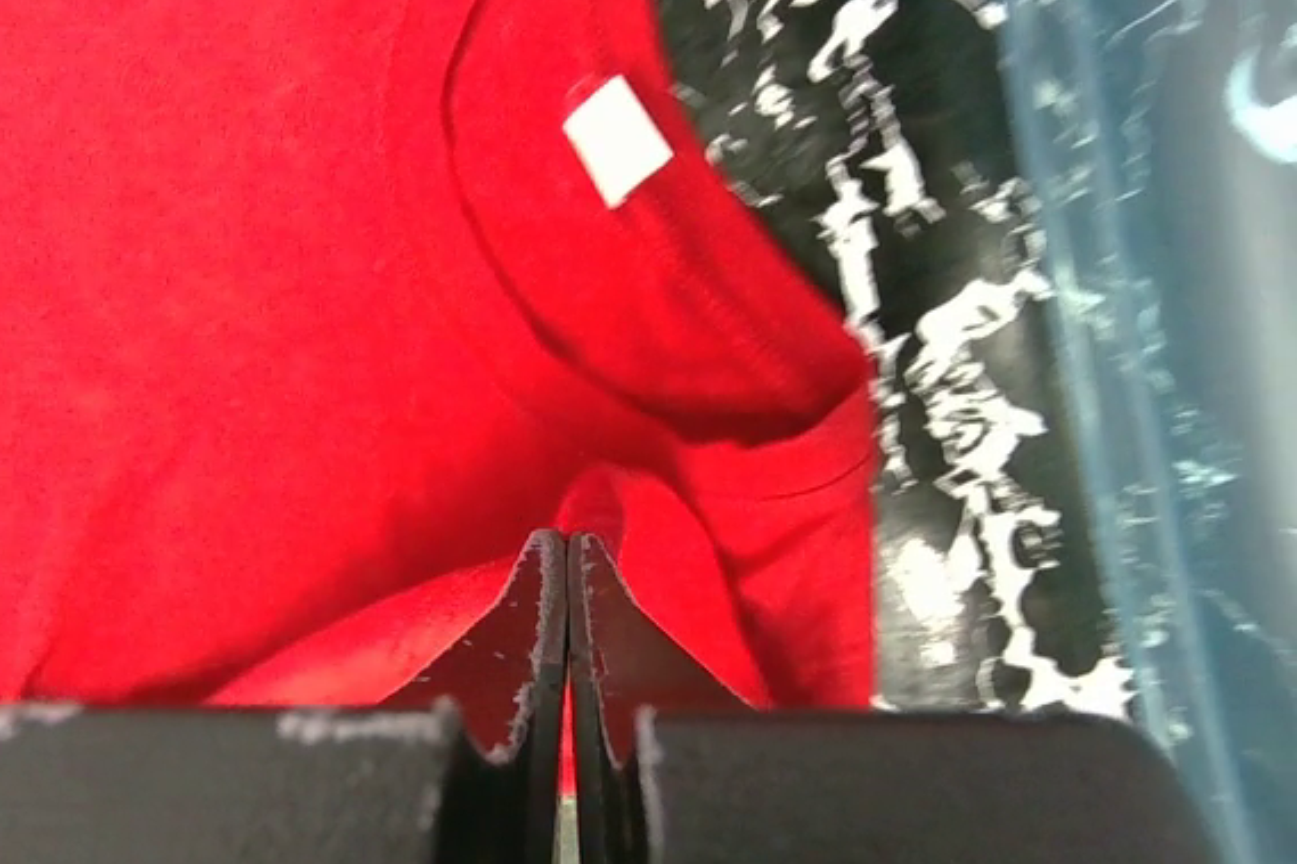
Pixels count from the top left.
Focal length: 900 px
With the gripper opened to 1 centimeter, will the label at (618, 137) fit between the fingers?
no

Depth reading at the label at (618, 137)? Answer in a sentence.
The label at (618, 137) sits about 24.0 centimeters away.

